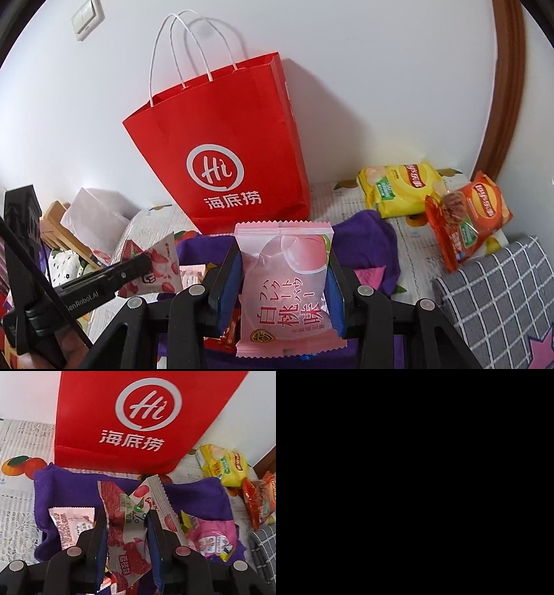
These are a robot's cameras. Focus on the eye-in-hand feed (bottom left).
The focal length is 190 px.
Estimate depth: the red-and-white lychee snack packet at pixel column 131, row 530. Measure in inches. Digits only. 4.7
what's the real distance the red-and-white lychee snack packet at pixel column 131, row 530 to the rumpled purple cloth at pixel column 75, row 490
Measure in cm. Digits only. 17.2
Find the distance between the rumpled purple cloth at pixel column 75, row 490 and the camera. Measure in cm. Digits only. 26.7
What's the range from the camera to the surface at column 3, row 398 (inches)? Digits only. 10.7
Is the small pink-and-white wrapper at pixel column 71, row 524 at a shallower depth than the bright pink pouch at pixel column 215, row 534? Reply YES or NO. YES
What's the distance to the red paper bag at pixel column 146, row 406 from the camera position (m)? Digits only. 0.224
